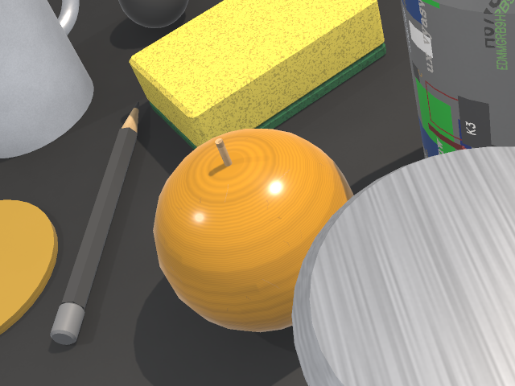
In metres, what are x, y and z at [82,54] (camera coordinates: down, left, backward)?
(-0.086, 0.108, -0.439)

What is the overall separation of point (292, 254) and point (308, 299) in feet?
0.334

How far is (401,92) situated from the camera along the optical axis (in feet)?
1.095

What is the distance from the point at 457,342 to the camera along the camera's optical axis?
0.105 metres

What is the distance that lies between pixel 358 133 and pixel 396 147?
2.1 cm

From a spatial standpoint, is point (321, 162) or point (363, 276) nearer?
point (363, 276)

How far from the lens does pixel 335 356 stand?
109 millimetres

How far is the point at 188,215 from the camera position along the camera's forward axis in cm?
22.6

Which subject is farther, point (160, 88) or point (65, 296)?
point (160, 88)

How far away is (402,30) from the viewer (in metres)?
0.365

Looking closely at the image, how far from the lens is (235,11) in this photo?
1.174 feet

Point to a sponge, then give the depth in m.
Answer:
[256, 63], 0.323 m

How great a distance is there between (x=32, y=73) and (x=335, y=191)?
0.651 feet

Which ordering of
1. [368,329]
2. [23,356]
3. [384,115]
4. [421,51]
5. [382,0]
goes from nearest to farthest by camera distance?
[368,329] < [421,51] < [23,356] < [384,115] < [382,0]

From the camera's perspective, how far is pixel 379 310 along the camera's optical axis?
0.370ft

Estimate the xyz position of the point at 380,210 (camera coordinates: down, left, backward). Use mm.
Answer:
(3, -22, -127)

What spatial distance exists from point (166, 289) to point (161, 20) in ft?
0.621

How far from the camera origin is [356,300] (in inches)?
4.54
